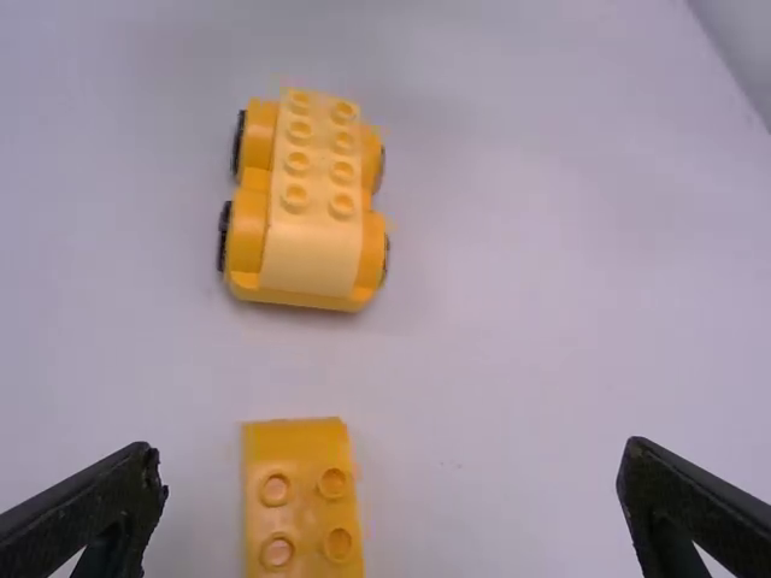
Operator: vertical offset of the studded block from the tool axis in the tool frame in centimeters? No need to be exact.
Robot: 4 cm down
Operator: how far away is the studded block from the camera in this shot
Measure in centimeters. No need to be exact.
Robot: 13 cm
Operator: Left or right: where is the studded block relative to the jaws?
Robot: Left
